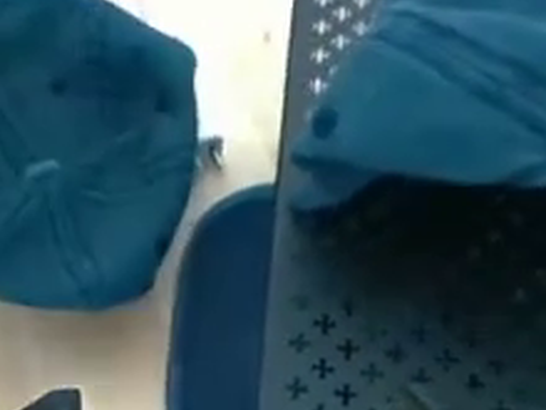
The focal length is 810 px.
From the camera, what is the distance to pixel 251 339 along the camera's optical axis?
0.400 meters

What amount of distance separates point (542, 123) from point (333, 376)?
100 mm

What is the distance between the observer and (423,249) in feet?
0.941

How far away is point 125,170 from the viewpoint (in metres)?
0.386

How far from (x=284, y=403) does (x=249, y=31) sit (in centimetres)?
32.9

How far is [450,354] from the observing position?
266mm

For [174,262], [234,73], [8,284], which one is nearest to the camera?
[8,284]

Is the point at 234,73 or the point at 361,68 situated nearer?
the point at 361,68

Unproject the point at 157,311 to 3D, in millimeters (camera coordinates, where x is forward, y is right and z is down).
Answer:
(420, -62, 57)

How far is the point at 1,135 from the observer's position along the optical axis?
1.196ft

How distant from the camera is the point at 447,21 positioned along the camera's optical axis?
232 mm

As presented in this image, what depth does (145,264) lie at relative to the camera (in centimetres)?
39.2

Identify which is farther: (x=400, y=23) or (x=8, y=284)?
(x=8, y=284)

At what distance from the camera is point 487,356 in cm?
26.6

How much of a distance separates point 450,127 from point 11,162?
8.80 inches

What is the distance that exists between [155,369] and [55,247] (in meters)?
0.082

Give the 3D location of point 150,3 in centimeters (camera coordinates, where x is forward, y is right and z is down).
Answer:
(54.3, -8.4, -13.4)

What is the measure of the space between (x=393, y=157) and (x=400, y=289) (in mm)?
63

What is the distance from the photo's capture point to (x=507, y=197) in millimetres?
299

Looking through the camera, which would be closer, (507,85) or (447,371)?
(507,85)

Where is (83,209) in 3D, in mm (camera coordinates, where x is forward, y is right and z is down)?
(379, -92, 2)

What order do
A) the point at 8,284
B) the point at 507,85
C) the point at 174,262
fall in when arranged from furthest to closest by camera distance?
the point at 174,262
the point at 8,284
the point at 507,85

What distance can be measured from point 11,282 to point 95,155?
0.242ft
